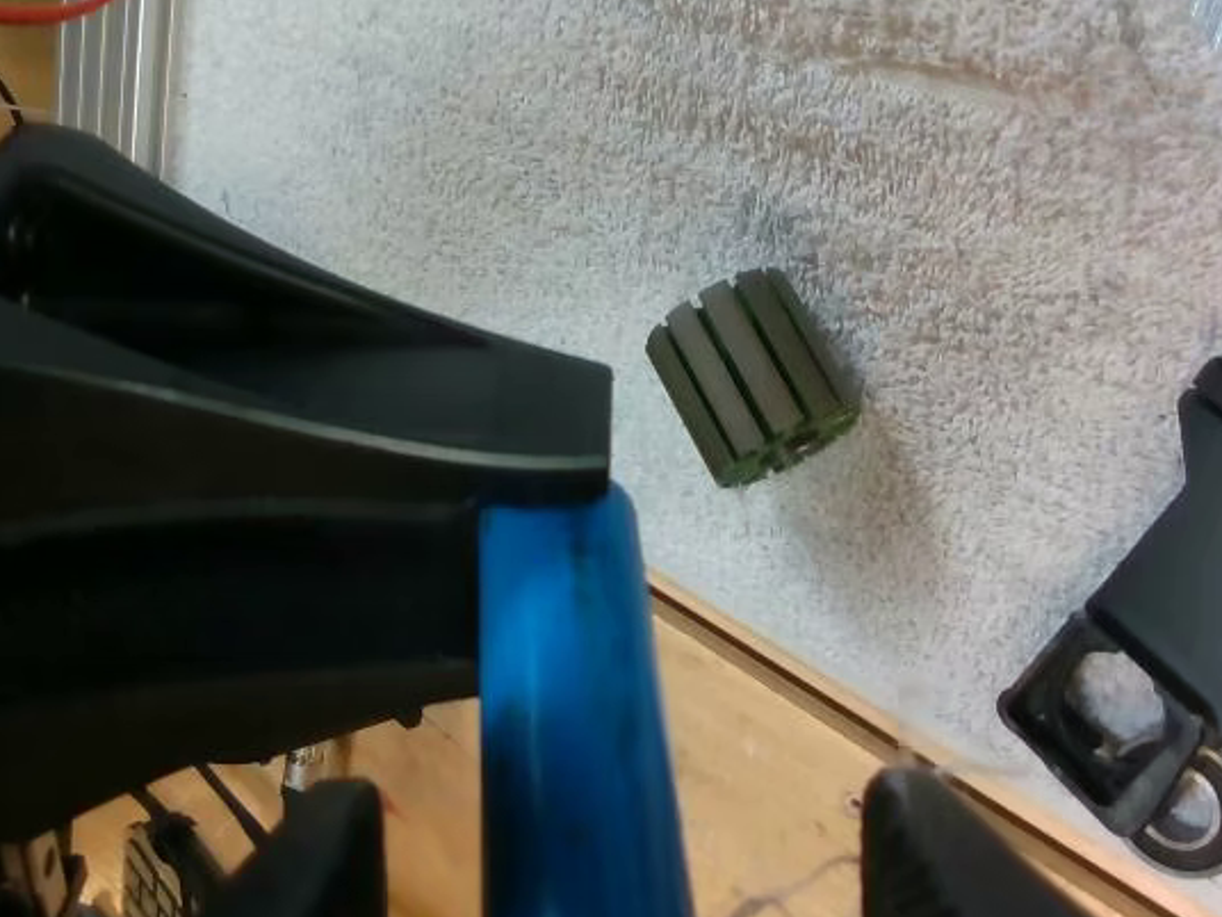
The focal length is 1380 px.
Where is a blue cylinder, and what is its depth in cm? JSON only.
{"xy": [587, 888], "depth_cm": 11.4}
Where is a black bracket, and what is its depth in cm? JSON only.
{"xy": [1179, 603], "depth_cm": 28.1}
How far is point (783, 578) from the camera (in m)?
0.372
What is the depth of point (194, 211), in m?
0.171
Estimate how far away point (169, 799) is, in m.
0.662
